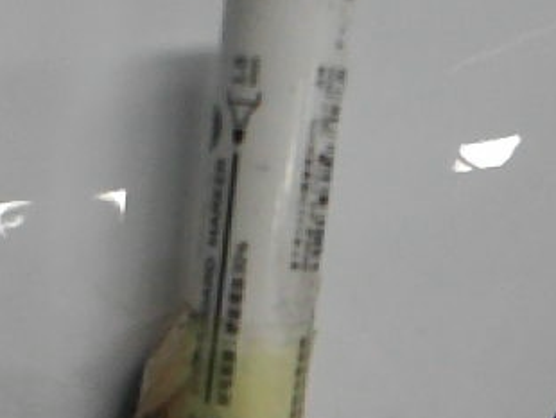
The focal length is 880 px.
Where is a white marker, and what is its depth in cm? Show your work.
Pixel: (221, 397)
Opposite edges: (171, 333), (308, 350)
Size in pixels = √((308 − 171)² + (350 − 333)²) = 138 px
Physical size ≈ 1.7 cm
Depth = focal length × physical size / size in pixels = 880 × 1.7 / 138 = 10.8 cm
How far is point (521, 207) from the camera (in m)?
0.138
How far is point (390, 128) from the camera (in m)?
0.130
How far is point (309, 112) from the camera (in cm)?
9.9
